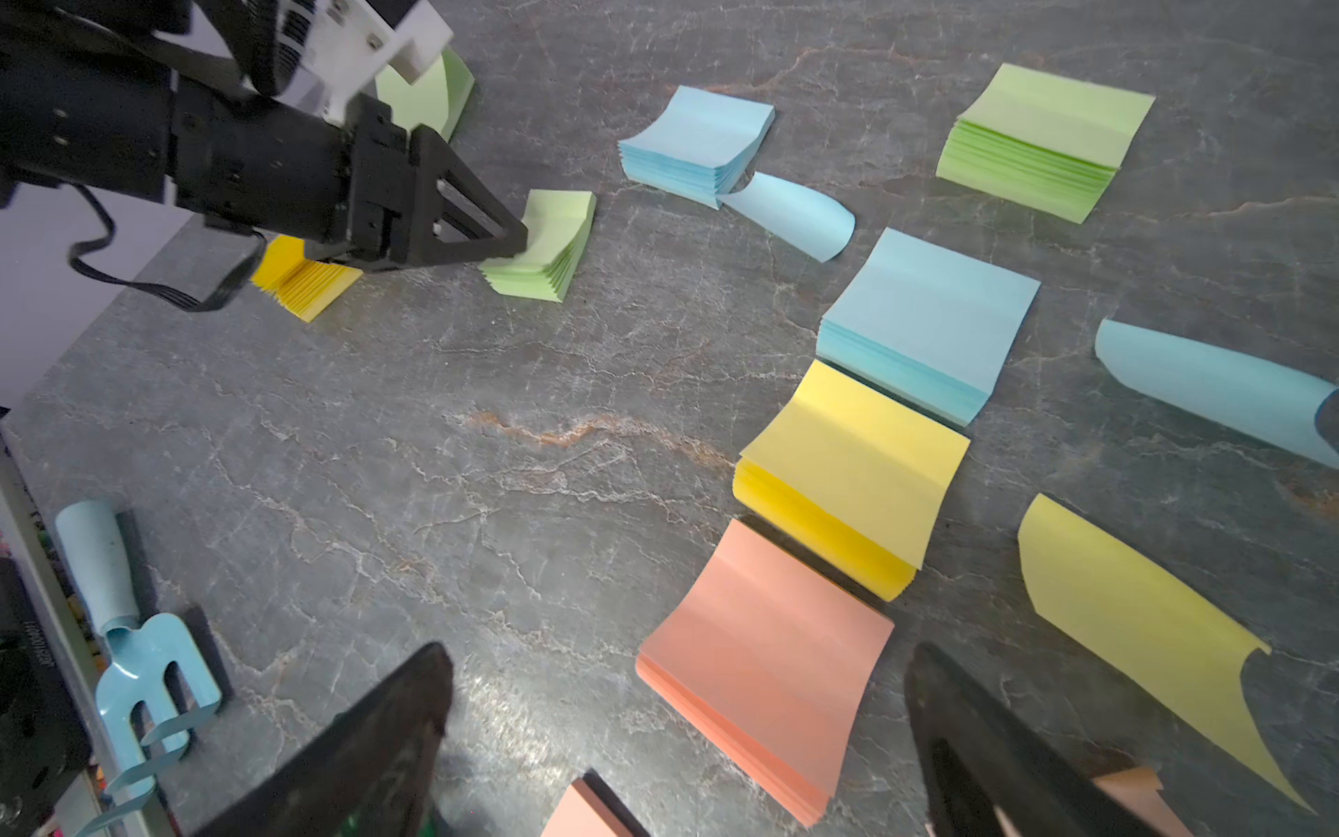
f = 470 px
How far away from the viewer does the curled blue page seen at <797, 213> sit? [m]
Maybe 0.279m.

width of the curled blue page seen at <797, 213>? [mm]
That'd be about 32mm.

